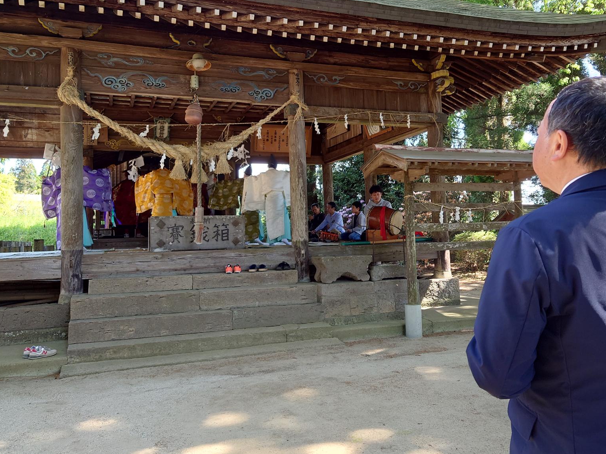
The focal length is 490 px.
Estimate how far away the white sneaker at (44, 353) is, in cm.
541.4
